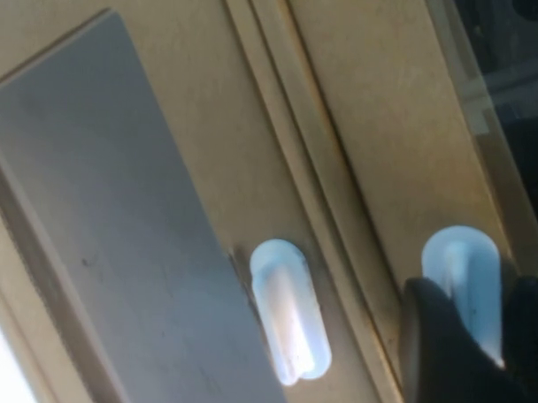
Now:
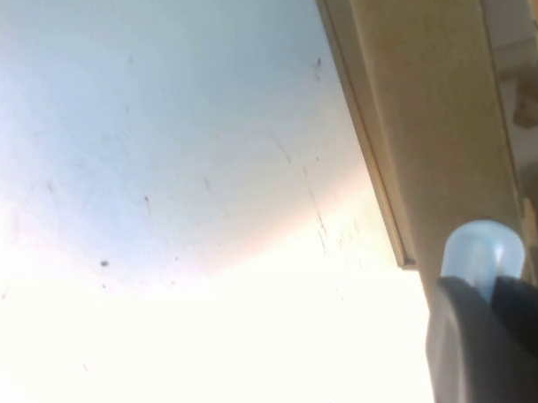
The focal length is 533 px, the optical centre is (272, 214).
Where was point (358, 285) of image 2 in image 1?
out of view
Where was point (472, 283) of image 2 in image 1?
moved
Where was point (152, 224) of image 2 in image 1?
out of view
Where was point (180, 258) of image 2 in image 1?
out of view
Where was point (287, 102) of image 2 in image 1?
out of view
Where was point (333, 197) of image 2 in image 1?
out of view
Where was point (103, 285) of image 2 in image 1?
out of view
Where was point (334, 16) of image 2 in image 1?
out of view
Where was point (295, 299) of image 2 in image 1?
out of view
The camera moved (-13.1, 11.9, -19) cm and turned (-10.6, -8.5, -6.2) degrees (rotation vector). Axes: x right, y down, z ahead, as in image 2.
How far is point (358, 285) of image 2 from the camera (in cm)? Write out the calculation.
Match in image 1: out of view, so can't triangulate
Depth ~ 39.6 cm
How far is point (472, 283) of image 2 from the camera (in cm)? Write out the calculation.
Match in image 1: it moved, so can't triangulate
Depth ~ 11.2 cm
